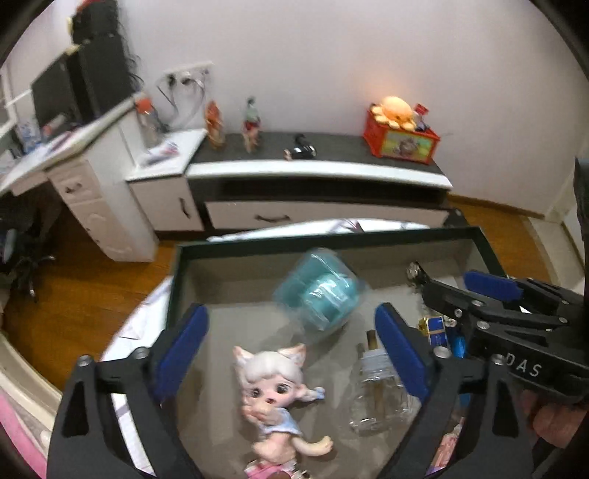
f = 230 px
- Can you tell how far the spot at (210,266) is from the camera?
(1) 169 mm (2) 299 mm (3) 95 mm (4) 529 mm
- 1
- If I'm looking through this camera, how far away is the spot at (398,396)?
(1) 126 mm (2) 69 mm
- 1
- Of the spot at (204,231) and the spot at (359,269), which is a longer way from the camera?
(1) the spot at (359,269) (2) the spot at (204,231)
- 2
